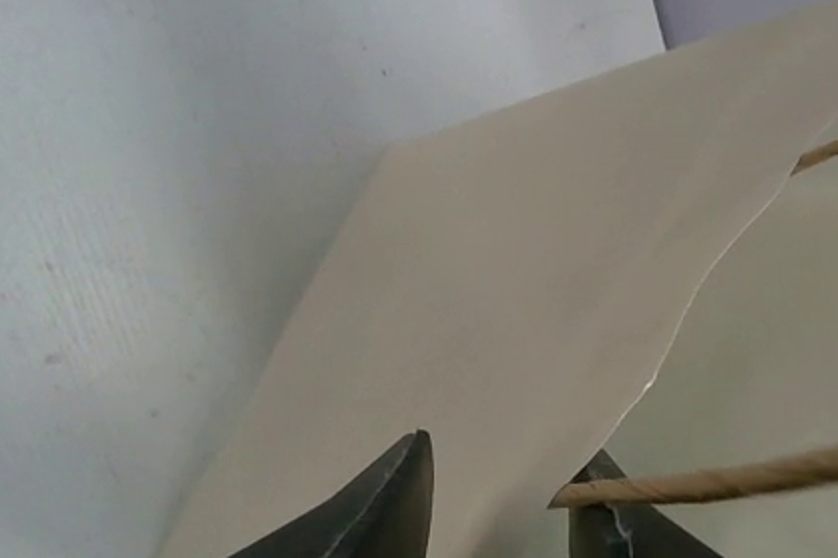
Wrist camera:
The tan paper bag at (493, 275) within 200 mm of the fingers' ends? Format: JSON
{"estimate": true}
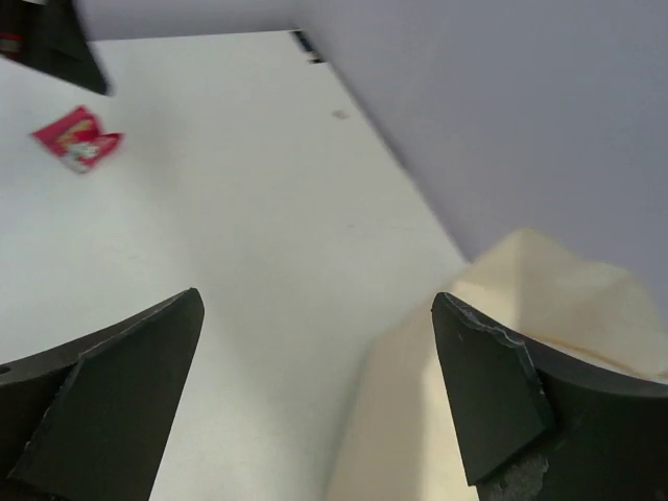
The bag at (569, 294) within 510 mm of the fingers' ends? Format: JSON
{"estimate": true}
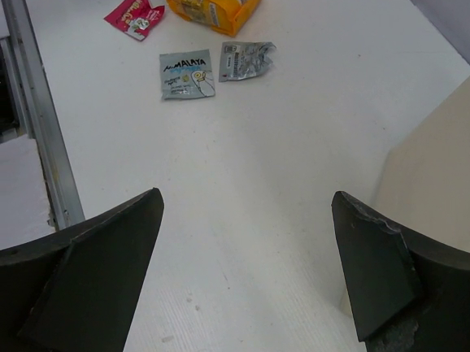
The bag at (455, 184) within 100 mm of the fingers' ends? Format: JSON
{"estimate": false}
